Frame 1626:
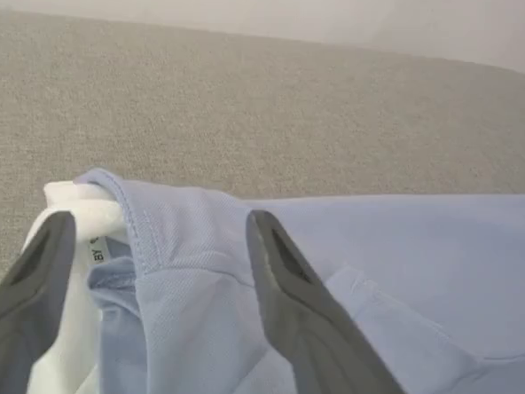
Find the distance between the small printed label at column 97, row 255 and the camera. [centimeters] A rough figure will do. Approx. 17 cm
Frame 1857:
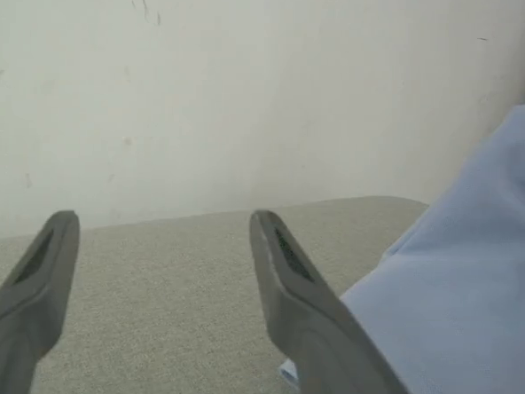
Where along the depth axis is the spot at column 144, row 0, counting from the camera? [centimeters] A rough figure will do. Approx. 46 cm
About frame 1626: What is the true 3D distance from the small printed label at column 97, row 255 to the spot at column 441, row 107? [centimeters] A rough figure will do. Approx. 36 cm
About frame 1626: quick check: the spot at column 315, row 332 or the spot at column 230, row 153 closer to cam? The spot at column 315, row 332
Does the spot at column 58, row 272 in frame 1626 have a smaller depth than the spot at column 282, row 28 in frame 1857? Yes
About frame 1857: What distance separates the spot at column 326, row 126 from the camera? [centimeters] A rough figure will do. Approx. 74 cm
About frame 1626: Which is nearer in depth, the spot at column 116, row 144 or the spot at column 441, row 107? The spot at column 116, row 144
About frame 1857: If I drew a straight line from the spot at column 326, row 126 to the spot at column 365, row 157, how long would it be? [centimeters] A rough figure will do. Approx. 13 cm
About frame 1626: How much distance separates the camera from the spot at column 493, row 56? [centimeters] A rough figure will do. Approx. 88 cm
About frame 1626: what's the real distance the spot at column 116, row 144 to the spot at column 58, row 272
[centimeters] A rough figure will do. Approx. 19 cm
